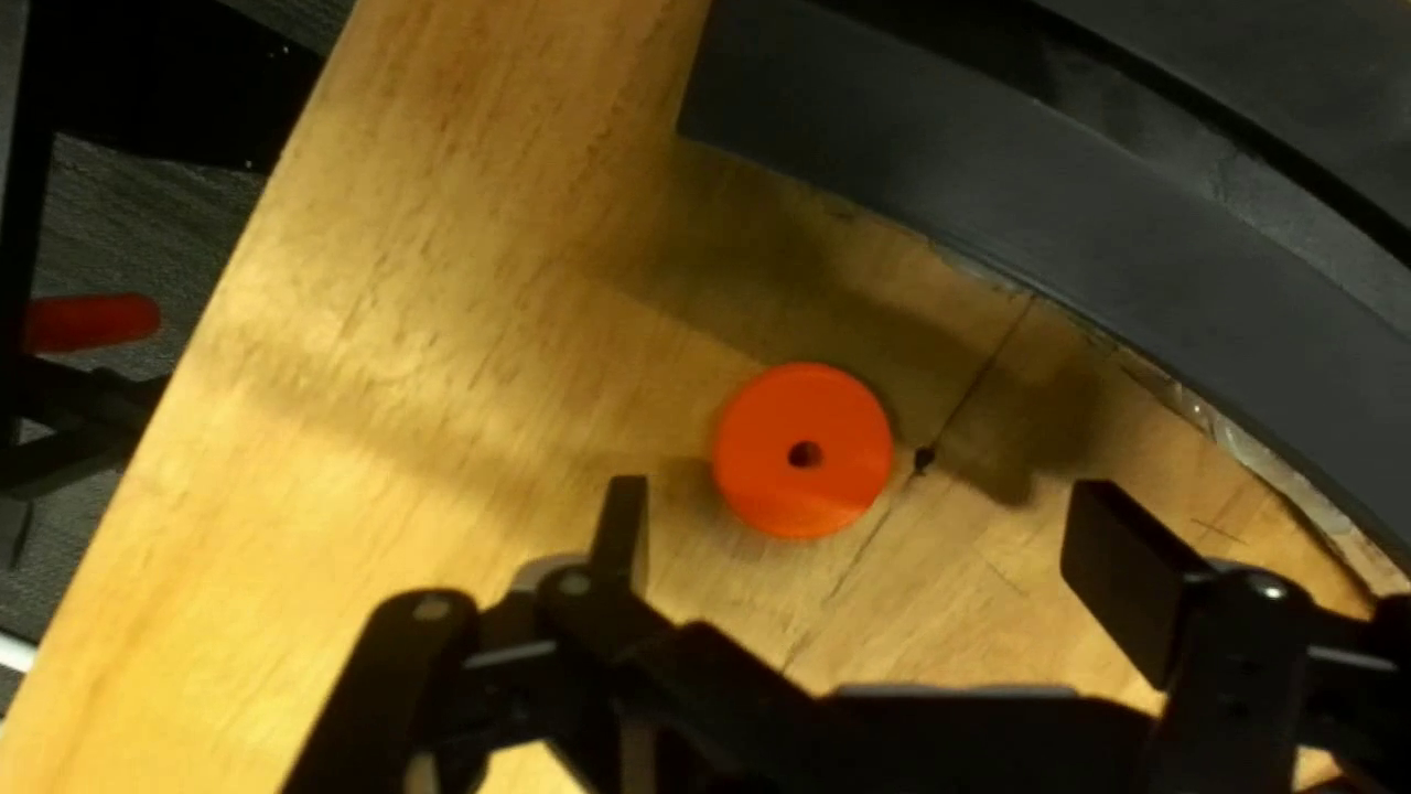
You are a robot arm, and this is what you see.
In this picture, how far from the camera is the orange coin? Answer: approx. 16.7 cm
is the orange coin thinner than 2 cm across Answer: no
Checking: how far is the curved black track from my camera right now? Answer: approx. 13.4 cm
